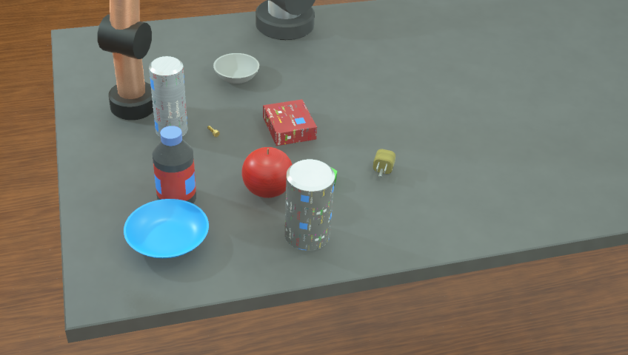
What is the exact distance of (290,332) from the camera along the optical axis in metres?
2.010

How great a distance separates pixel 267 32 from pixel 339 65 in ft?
0.549

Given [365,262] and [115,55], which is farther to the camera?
[115,55]

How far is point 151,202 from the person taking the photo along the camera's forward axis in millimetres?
1185

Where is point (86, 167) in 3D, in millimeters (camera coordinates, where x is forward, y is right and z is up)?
(1274, -360, 16)

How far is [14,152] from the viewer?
2.491 m

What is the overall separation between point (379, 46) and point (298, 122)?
0.337 meters

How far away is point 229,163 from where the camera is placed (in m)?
1.298

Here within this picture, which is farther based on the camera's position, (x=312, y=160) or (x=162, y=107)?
(x=162, y=107)

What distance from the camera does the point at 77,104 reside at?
140.0 cm

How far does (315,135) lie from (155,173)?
29.5 cm

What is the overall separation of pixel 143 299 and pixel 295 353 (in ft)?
3.095

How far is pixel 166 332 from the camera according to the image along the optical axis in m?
1.993

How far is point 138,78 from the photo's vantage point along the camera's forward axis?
4.407 ft

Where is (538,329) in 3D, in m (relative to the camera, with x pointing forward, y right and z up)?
(2.053, 0.572, -0.387)

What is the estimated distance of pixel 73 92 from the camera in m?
1.428

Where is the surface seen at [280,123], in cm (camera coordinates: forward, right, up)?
(134.0, -5.6, 9.0)

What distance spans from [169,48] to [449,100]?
54.0 cm

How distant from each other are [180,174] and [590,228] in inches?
24.34

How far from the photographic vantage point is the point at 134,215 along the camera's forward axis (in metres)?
1.165

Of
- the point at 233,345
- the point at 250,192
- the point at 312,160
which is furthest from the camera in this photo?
the point at 233,345

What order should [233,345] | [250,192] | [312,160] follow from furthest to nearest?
1. [233,345]
2. [250,192]
3. [312,160]
